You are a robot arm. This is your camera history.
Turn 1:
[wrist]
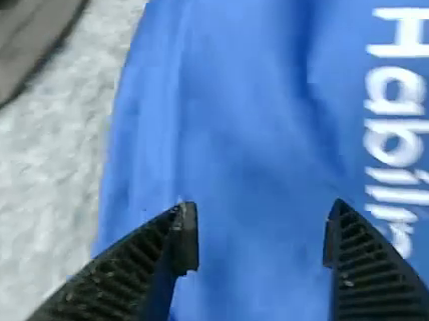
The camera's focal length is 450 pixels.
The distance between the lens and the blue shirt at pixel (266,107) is 6 inches.
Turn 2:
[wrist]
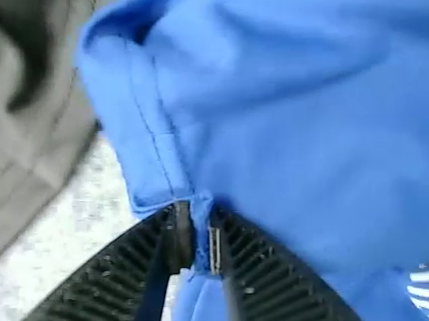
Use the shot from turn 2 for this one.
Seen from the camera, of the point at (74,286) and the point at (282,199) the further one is the point at (282,199).
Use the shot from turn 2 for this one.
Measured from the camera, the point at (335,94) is 5 inches away.
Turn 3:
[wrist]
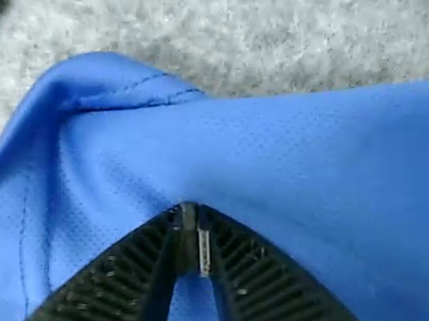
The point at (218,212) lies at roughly 5 inches from the camera.
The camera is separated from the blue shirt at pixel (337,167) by 5 inches.
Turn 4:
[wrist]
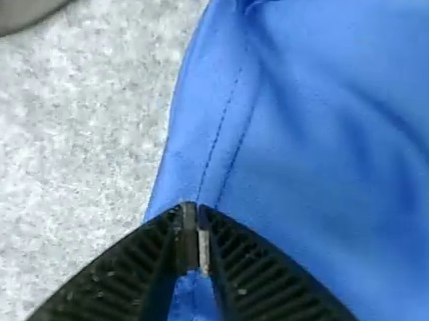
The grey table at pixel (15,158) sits 5 inches from the camera.
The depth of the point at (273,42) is 5 inches.
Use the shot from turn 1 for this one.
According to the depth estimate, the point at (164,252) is 4 inches from the camera.
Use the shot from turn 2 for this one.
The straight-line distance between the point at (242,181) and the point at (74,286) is 2 inches.
